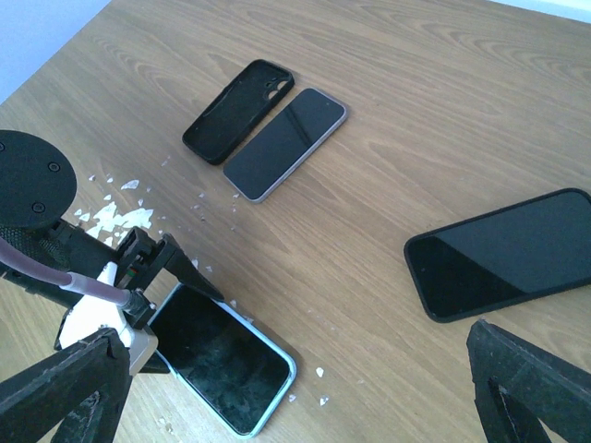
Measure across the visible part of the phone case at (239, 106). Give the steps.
Physical span: about 15.3 cm
Opposite edges: (196, 153), (278, 66)
Apparent span = sqrt((278 - 196)^2 + (153 - 66)^2) = 120 px
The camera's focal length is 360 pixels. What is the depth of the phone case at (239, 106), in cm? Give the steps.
Distance = focal length * physical span / apparent span = 360 * 15.3 / 120 = 45.9 cm
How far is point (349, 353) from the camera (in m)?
0.30
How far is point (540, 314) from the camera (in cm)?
27.0
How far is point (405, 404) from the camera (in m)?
0.27
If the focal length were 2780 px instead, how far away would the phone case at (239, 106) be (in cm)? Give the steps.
Distance = focal length * physical span / apparent span = 2780 * 15.3 / 120 = 354.4 cm
